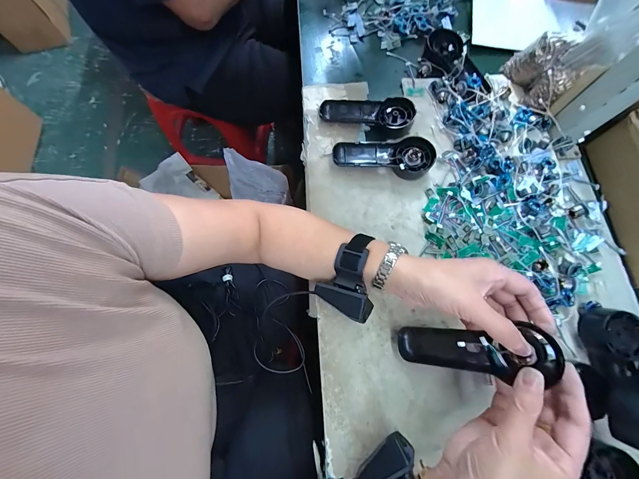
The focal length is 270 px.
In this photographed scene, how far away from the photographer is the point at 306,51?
50.7 centimetres

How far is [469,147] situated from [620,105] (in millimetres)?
187

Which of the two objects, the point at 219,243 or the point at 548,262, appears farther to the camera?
the point at 548,262

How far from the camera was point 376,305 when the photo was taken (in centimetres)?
36.8

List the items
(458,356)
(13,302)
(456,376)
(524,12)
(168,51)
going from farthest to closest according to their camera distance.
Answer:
(168,51), (524,12), (456,376), (458,356), (13,302)

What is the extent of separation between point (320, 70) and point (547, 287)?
50.2 centimetres

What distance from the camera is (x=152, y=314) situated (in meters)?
0.220

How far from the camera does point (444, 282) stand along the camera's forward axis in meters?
0.263

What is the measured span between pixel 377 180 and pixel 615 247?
359 millimetres

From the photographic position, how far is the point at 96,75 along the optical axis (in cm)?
141.4

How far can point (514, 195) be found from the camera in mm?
402

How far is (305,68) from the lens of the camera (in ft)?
1.604

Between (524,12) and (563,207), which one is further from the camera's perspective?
(524,12)

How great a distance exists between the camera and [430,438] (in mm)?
326

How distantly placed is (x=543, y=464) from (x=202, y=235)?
1.254 feet

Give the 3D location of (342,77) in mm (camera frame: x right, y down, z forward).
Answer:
(43, -303, 506)

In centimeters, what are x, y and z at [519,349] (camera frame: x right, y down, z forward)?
(18.4, 10.1, 24.8)

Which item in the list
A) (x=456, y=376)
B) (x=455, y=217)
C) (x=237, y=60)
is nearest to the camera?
(x=456, y=376)

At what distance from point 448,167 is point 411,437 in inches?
15.00

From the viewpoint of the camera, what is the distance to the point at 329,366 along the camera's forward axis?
1.139ft

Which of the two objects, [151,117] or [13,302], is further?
[151,117]

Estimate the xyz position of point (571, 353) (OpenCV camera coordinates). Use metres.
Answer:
(0.324, 0.146, 0.347)

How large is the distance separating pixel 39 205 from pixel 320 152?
34.5 cm
